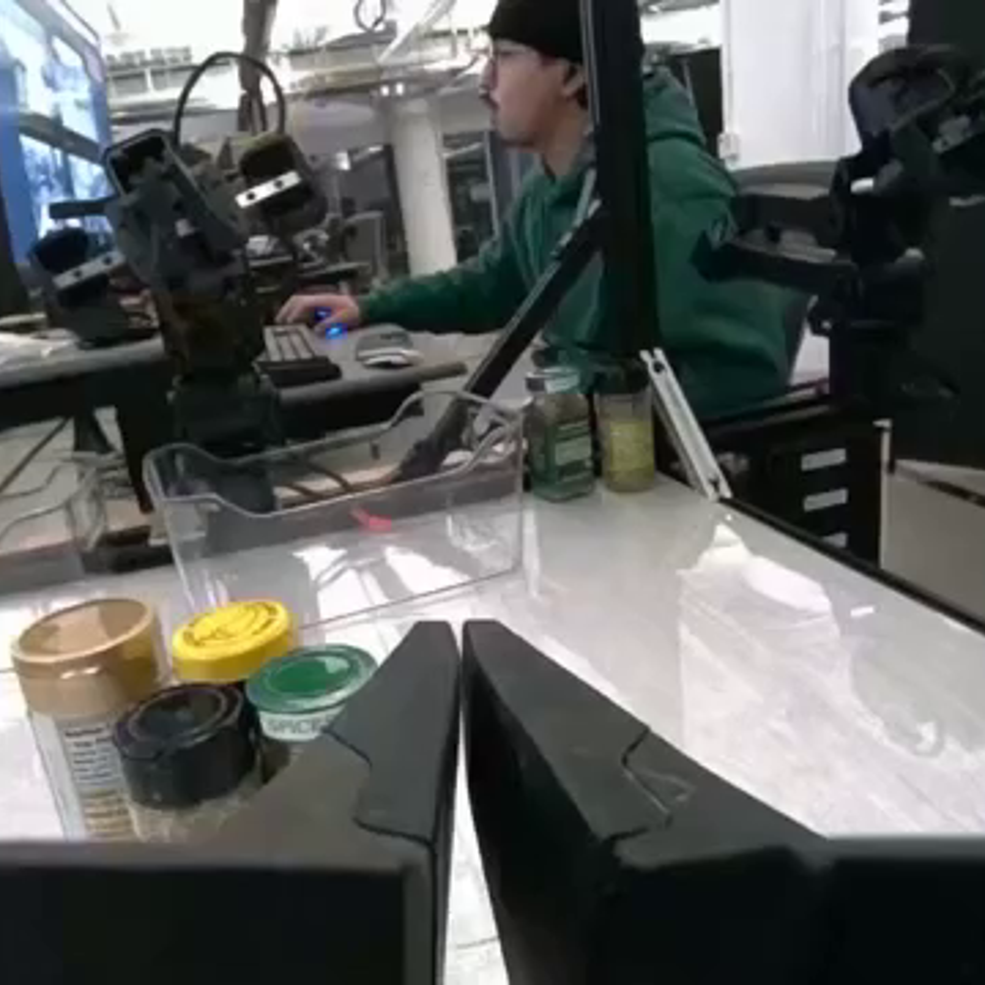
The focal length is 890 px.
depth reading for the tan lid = 33.4 cm
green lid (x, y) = column 310, row 682
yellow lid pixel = column 225, row 638
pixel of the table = column 753, row 699
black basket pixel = can't see any black basket
